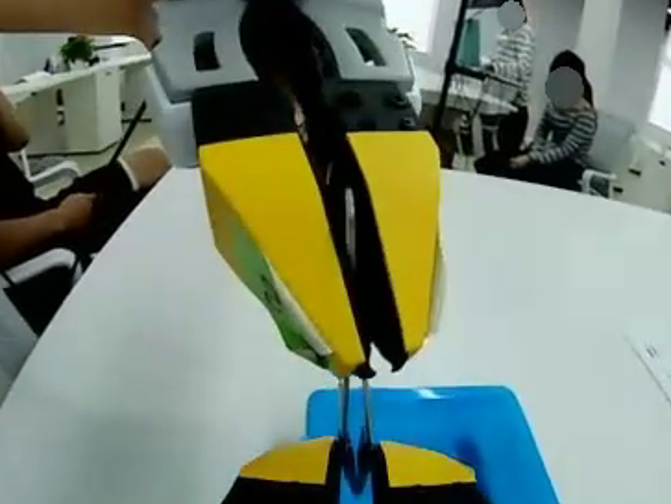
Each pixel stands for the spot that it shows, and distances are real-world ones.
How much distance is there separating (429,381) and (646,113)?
4.72m

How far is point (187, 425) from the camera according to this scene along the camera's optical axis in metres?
0.22

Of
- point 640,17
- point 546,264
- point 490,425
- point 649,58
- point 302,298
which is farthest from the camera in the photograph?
point 649,58

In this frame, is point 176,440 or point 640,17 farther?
point 640,17

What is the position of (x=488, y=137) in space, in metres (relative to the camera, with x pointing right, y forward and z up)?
(0.941, 2.217, 0.721)

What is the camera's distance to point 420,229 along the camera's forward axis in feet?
0.24

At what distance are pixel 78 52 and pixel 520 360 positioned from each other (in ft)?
13.00

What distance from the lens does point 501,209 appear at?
58.1 cm

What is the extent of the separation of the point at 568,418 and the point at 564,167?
1.97m

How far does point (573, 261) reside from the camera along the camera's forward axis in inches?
18.17

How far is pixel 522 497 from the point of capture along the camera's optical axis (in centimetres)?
16.3

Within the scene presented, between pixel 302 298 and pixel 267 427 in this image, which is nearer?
pixel 302 298

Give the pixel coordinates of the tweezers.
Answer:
(366,412)

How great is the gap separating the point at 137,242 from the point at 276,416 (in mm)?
267

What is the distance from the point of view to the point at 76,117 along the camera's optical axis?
2606 mm

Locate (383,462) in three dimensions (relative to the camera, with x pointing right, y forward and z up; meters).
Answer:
(0.012, 0.091, -0.055)

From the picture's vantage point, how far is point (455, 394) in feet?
0.67

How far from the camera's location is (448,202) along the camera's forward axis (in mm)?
578
